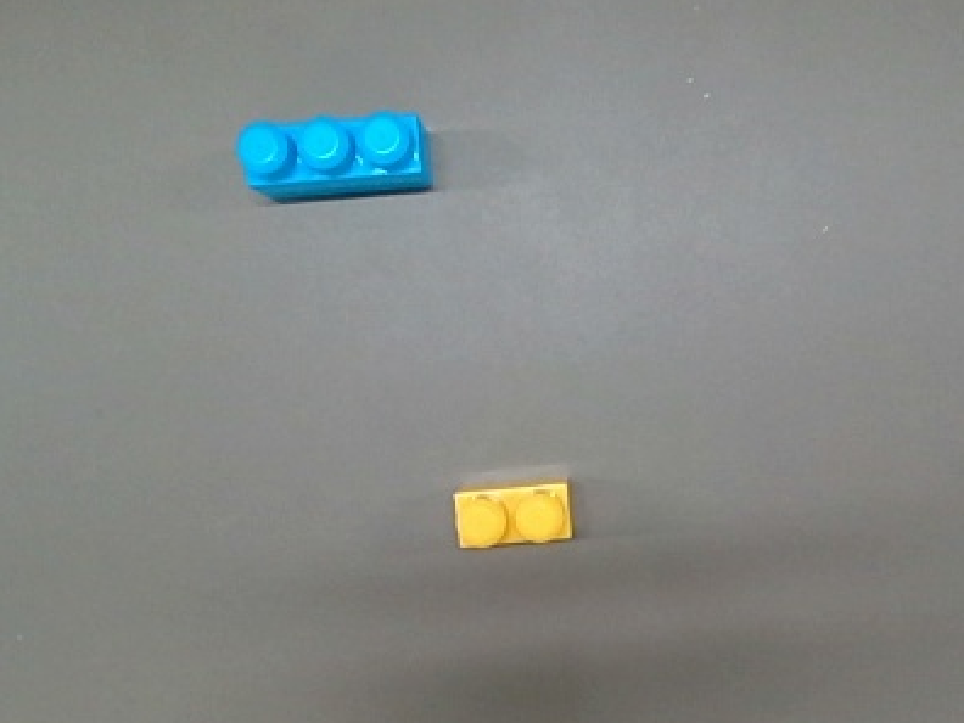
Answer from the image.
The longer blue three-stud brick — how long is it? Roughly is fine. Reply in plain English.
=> 10 centimetres or so.
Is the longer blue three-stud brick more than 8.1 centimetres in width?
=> no
